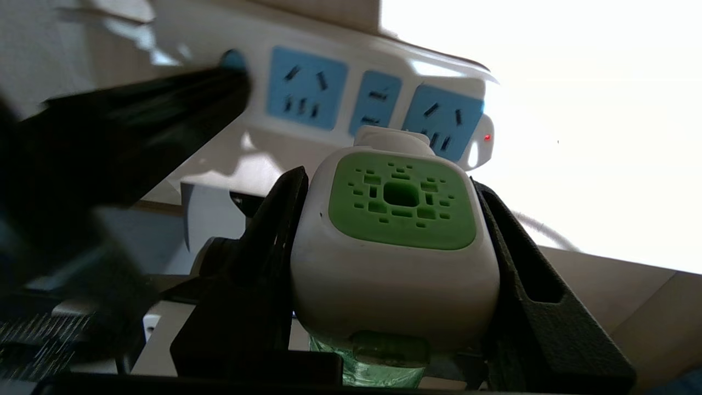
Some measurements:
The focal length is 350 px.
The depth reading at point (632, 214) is 24.1 centimeters.
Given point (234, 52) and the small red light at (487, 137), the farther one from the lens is the small red light at (487, 137).
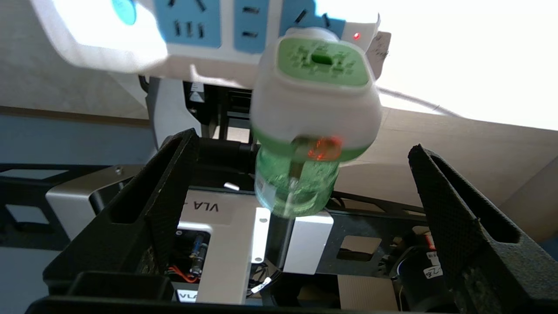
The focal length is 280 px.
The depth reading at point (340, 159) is 10.5 centimeters.
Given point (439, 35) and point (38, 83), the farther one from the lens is point (38, 83).
